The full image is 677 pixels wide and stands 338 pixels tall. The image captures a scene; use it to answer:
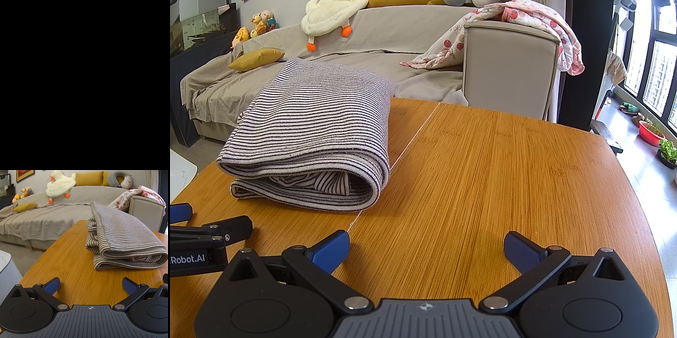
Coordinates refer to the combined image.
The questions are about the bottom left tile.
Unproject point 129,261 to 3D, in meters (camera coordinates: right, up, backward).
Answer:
(0.082, -0.012, -0.160)

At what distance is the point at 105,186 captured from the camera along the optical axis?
0.997 meters

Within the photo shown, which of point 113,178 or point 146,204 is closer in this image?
point 146,204

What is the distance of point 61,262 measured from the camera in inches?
7.73

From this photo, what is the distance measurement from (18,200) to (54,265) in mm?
2208

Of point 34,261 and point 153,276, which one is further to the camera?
point 34,261

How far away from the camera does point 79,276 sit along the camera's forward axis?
16.5cm

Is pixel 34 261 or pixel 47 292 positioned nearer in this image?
pixel 47 292

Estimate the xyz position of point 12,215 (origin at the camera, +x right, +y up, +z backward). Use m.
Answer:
(-1.223, 0.641, -1.205)

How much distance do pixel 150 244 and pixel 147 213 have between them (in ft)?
1.717

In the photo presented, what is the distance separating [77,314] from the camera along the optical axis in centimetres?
5.3

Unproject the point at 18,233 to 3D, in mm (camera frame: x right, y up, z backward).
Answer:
(-846, 265, -1008)

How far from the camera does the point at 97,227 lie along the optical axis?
0.167 meters

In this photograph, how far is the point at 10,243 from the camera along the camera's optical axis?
50.58 inches

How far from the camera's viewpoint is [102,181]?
1042 millimetres

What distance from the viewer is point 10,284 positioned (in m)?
0.375

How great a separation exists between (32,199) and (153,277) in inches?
76.10

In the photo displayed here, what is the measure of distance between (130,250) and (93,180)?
136.8 centimetres

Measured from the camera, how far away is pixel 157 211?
45.8 cm

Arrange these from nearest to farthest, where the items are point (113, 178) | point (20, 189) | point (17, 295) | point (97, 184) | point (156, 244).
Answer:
point (17, 295) → point (156, 244) → point (113, 178) → point (97, 184) → point (20, 189)

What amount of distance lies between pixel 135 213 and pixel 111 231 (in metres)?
0.534

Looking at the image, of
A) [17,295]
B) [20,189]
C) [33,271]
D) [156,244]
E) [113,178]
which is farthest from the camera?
[20,189]

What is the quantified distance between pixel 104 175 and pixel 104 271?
1.399 meters
